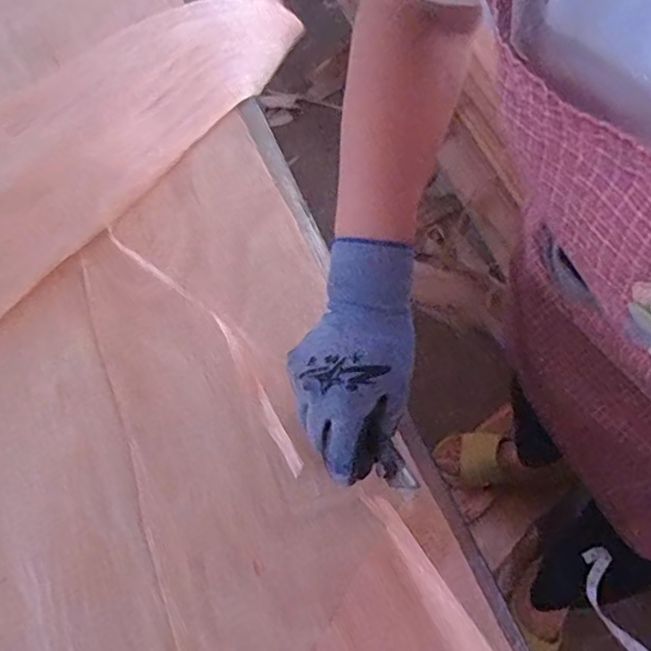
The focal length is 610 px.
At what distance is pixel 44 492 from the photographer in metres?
0.473

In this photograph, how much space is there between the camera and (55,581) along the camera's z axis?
1.440ft

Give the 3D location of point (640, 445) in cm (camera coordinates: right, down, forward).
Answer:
(29.8, 11.4, 57.6)

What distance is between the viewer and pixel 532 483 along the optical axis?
3.730 feet

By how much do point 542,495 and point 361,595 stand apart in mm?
797

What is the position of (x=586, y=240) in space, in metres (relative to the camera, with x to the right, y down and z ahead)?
(0.117, -0.038, 0.273)

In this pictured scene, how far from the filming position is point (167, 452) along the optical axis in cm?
47.8

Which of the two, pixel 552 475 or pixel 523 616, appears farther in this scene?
pixel 552 475

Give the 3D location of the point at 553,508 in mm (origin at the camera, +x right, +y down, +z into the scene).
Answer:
(415, 332, 1107)

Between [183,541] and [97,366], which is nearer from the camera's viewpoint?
[183,541]

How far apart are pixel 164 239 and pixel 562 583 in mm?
881

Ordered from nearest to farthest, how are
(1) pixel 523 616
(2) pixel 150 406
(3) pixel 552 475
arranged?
1. (2) pixel 150 406
2. (1) pixel 523 616
3. (3) pixel 552 475

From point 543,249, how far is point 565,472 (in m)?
0.688

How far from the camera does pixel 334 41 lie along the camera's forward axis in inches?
70.33

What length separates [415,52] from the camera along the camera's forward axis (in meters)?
0.406

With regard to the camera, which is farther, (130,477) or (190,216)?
(190,216)

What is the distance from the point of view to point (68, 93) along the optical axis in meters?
0.678

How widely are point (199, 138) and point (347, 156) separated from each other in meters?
0.271

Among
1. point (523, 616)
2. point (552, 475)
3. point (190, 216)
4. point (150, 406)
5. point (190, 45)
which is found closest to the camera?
point (150, 406)

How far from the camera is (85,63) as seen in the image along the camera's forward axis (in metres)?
0.714

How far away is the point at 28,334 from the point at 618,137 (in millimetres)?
487

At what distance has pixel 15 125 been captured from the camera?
66.5 cm

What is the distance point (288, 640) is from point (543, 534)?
2.651 feet
